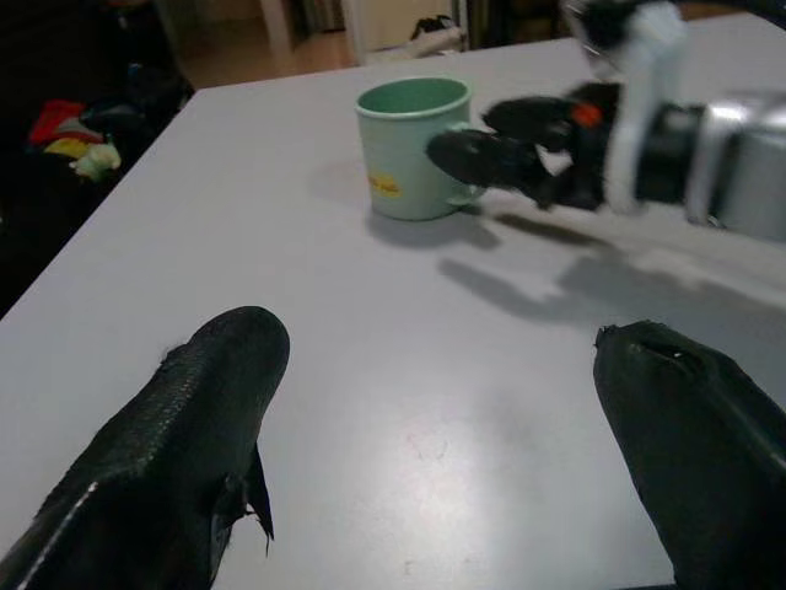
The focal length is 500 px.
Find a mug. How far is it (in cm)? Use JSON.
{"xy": [410, 148], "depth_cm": 32.6}
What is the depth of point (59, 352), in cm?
30.5
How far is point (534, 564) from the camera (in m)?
0.18
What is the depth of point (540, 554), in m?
0.18
